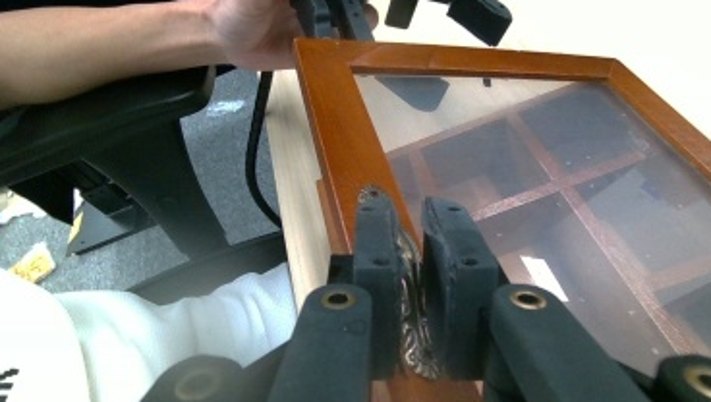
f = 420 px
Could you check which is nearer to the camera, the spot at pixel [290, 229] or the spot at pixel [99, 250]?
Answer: It looks like the spot at pixel [290, 229] is nearer.
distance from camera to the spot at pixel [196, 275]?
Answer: 50.8 cm from the camera.
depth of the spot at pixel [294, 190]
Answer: I'd estimate 34.7 cm.
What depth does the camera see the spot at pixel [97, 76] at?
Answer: 36.5 cm from the camera.
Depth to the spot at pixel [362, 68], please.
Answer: Approximately 21.4 cm.
